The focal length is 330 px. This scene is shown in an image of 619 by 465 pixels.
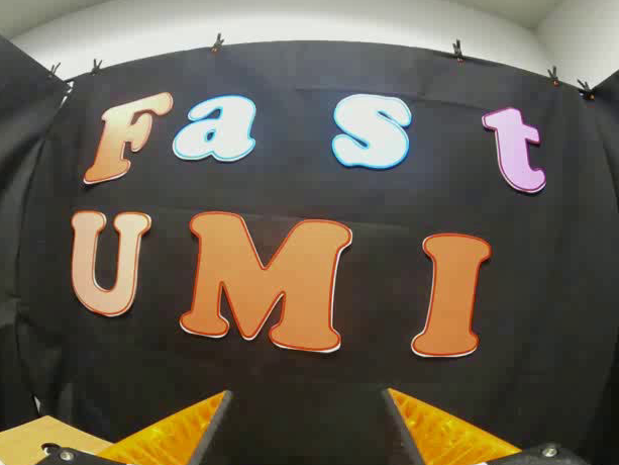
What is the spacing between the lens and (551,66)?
911 mm

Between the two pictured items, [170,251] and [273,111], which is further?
[273,111]

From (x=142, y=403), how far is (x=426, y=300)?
79.0 centimetres

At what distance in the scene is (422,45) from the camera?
36.55 inches

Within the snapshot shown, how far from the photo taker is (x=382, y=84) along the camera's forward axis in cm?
84.2

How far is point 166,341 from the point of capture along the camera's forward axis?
2.332 feet

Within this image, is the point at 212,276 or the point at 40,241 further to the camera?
the point at 40,241

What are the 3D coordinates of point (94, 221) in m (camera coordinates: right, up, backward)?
(-0.624, 0.049, -0.821)

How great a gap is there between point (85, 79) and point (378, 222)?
52.40 inches

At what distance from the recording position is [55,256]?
2.689 ft

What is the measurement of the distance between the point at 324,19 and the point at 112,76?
82.8 cm

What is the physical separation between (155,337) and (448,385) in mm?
714

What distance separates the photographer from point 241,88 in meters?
0.87

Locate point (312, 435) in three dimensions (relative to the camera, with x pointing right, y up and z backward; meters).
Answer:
(0.005, -0.521, -0.616)

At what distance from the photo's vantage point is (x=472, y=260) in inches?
27.32

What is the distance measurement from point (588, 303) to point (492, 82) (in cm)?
80.4

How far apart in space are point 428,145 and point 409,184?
144 mm

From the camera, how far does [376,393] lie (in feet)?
2.08

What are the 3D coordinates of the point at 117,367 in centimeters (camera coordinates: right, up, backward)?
(-53.0, -40.9, -72.5)

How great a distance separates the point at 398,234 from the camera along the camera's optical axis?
72.3cm
